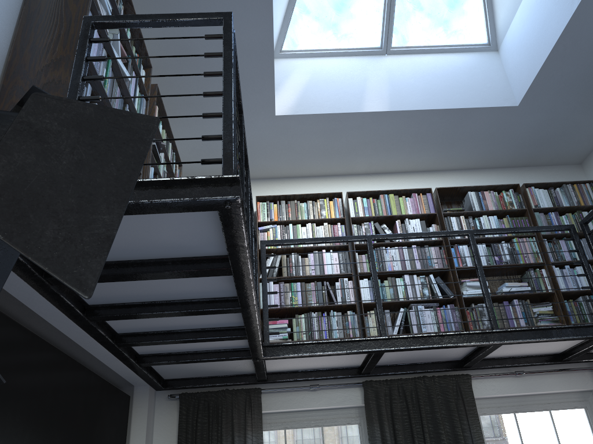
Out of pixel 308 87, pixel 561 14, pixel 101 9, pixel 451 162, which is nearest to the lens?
pixel 101 9

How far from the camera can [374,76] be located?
4.85 meters

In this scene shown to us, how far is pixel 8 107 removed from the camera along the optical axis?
196cm

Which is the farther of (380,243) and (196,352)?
(380,243)

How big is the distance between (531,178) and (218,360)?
389 centimetres

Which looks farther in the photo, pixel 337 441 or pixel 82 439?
pixel 337 441

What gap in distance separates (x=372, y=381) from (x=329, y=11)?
3.35 m

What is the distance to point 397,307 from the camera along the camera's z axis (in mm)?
4662

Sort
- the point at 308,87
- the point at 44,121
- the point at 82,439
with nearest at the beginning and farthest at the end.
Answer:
1. the point at 44,121
2. the point at 82,439
3. the point at 308,87

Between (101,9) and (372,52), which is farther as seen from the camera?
(372,52)

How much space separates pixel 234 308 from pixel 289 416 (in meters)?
2.19

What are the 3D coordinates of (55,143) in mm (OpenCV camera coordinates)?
(-214, -52, 457)

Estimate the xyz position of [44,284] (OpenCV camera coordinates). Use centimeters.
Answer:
(-108, 35, 219)

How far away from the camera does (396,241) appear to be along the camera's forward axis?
15.8ft

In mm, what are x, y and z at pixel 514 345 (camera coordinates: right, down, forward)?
(1760, 1164, 4142)

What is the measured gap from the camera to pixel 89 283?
0.41 metres

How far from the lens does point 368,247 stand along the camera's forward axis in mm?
4073

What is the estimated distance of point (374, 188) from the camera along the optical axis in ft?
17.9

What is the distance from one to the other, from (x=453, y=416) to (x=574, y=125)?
3001 mm

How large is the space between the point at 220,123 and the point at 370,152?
1555mm

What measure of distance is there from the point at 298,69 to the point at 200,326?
107 inches

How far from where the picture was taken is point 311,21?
481cm

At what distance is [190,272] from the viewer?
2.22 metres
